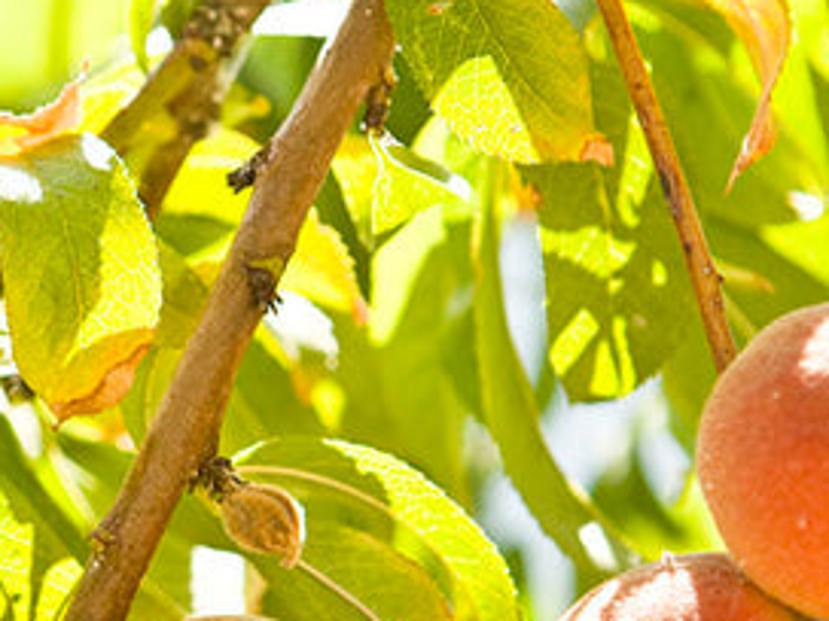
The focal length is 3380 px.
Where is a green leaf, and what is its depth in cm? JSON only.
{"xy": [525, 421], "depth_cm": 70.3}
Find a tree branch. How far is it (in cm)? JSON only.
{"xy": [190, 400], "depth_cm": 58.1}
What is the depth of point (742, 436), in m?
0.543
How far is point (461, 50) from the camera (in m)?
0.582
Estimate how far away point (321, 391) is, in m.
0.775
